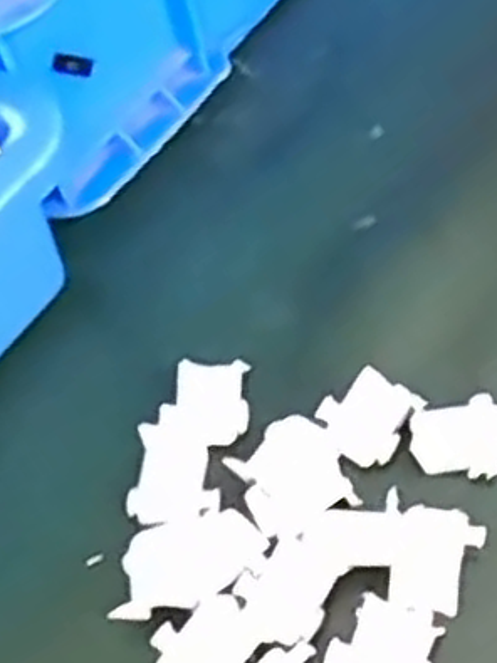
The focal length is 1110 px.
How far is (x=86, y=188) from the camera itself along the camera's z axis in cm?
44.9

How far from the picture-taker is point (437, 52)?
1.633 ft

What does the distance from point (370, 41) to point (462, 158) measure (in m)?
0.083

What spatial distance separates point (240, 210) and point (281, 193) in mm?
18

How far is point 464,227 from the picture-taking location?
1.400 ft

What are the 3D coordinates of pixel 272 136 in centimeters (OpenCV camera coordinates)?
(1.1, -8.1, 47.5)

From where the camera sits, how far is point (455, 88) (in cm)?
48.4

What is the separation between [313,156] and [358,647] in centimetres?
21.8

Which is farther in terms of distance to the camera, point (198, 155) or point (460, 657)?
point (198, 155)

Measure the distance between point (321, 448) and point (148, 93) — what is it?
7.02 inches

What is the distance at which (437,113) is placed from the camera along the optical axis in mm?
475

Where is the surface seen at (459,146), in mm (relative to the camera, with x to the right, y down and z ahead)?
(87, -76, 459)

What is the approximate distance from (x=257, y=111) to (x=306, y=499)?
0.190 m

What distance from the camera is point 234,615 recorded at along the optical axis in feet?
1.127

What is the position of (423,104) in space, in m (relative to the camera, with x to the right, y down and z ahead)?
(0.076, -0.097, 0.479)

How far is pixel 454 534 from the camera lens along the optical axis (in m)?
0.347

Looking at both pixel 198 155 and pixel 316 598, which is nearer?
pixel 316 598

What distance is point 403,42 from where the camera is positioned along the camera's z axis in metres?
0.501

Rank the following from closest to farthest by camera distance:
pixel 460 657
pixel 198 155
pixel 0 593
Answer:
pixel 460 657 → pixel 0 593 → pixel 198 155

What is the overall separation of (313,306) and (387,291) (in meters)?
0.028

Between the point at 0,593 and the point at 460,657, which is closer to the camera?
the point at 460,657

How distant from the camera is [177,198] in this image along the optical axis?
47.0 cm

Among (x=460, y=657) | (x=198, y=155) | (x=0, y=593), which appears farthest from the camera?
(x=198, y=155)
